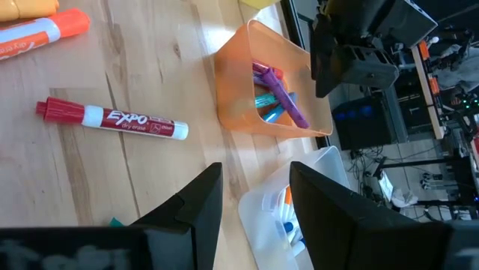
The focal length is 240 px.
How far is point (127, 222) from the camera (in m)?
0.205
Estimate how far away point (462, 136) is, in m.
2.834
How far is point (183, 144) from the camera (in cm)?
26.1
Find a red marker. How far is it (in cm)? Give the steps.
Location: (112, 119)
Endpoints: (110, 129), (114, 109)
Size in the image = sqrt((114 - 110)^2 + (129 - 109)^2) = 20 px
Actual size: about 1.6 cm
Depth = focal length * actual size / size in the image = 240 * 1.6 / 20 = 19.2 cm
